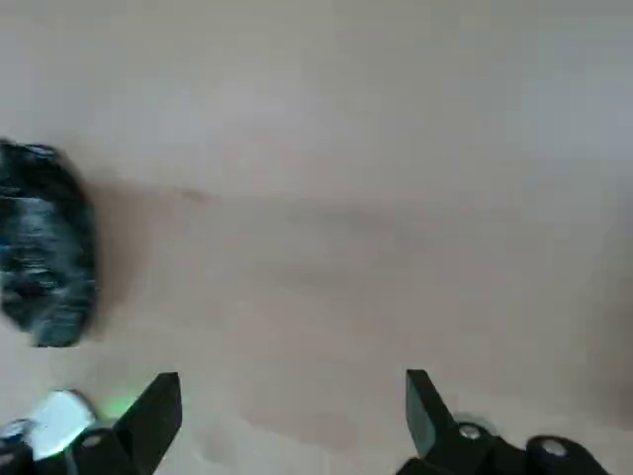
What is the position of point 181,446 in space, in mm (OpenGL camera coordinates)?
(-260, -396, -726)

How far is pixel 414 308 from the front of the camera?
0.498 metres

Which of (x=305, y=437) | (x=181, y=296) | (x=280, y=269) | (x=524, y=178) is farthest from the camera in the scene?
(x=181, y=296)

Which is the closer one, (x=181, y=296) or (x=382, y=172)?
(x=382, y=172)

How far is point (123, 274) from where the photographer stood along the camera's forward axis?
2.290ft

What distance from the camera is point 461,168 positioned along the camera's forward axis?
0.445 metres

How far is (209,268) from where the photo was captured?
617 mm

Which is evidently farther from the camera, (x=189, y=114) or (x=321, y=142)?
(x=189, y=114)

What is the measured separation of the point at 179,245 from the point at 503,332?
496 millimetres

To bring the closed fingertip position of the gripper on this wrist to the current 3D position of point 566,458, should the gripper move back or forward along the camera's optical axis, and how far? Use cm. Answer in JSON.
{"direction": "back", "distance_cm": 7.1}

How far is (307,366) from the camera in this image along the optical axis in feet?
1.902

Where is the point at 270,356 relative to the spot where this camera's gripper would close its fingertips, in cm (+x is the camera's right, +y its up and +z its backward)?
(-6.6, -13.0, -44.7)

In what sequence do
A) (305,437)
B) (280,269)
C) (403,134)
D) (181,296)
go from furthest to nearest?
(181,296)
(305,437)
(280,269)
(403,134)

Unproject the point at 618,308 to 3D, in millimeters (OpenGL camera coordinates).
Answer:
(325, -75, -410)

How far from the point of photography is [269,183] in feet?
1.788

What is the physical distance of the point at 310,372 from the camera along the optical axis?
22.81 inches

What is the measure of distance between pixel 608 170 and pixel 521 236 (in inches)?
4.10

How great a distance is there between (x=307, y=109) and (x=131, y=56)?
31.5cm

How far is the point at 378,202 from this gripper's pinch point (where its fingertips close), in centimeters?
36.0

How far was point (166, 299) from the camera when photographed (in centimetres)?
66.6

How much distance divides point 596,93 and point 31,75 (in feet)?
2.860

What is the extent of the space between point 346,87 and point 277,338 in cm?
37.5

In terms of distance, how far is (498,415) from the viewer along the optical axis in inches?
18.95

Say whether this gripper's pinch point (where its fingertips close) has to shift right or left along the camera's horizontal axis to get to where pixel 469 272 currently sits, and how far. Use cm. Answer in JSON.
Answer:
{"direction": "right", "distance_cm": 19.2}

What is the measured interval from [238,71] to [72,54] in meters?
0.335

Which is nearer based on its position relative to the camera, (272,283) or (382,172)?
(382,172)

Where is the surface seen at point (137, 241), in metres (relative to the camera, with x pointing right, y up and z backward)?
(-0.314, -0.005, -0.667)
